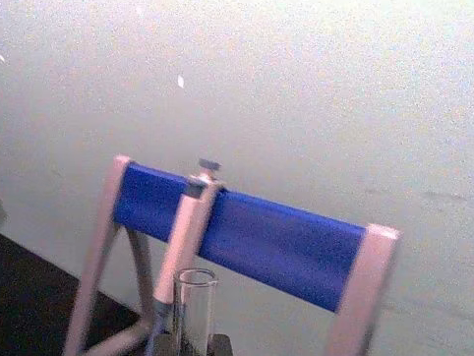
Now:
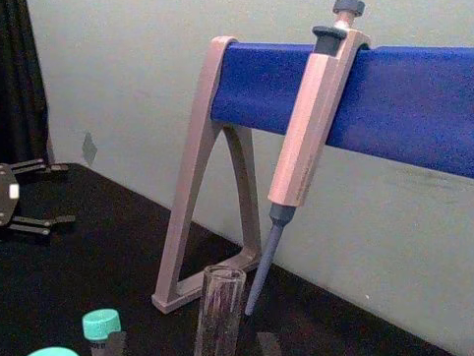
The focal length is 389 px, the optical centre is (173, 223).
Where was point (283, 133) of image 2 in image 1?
[168, 242]
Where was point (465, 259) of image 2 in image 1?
[302, 332]
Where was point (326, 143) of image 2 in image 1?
[199, 253]
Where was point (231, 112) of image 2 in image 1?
[129, 220]
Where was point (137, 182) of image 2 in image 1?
[46, 250]
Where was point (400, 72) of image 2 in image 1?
[243, 213]
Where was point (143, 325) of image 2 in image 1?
out of view
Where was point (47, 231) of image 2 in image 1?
out of view
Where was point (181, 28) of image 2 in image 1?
[91, 126]
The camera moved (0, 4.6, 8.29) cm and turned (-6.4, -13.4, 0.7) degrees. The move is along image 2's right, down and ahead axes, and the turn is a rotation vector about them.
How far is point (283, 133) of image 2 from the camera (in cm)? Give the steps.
Same point in image 1: (168, 242)
Lens distortion: small
Without the rotation = (168, 242) rotated by (6.4, 13.4, -0.7) degrees = (261, 198)
Disparity in y = 198 - 133 = 65 px
Pixels from centre = 198 - 223 = -25 px
Depth = (focal length × move down - pixels from centre × move ahead) / disparity = (389 × 4.6 - (-25) × 8.29) / 65 = (1789.4 - (-207.25)) / 65 = 1996.65 / 65 = 30.7 cm
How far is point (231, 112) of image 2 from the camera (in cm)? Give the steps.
Same point in image 1: (129, 220)
Lens distortion: small
Without the rotation = (129, 220) rotated by (6.4, 13.4, -0.7) degrees = (220, 176)
Disparity in y = 176 - 112 = 64 px
Pixels from centre = 176 - 223 = -47 px
Depth = (focal length × move down - pixels from centre × move ahead) / disparity = (389 × 4.6 - (-47) × 8.29) / 64 = (1789.4 - (-389.63)) / 64 = 2179.03 / 64 = 34.0 cm
